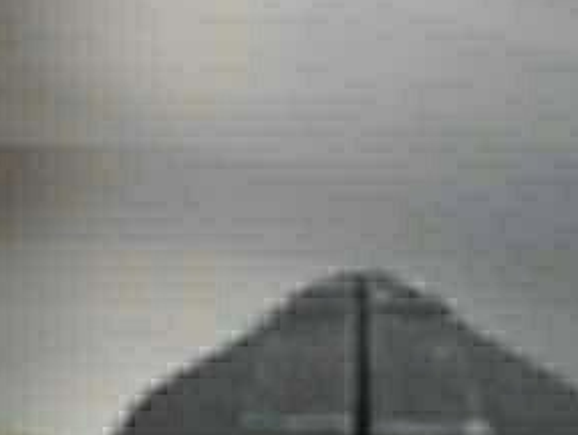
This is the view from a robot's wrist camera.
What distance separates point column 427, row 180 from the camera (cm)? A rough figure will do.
36 centimeters from the camera.
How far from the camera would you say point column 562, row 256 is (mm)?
It's roughly 355 millimeters from the lens.
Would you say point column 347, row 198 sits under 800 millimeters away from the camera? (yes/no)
yes
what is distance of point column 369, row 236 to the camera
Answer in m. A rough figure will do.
Maybe 0.37 meters.
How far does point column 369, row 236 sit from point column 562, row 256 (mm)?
That's roughly 53 millimeters.
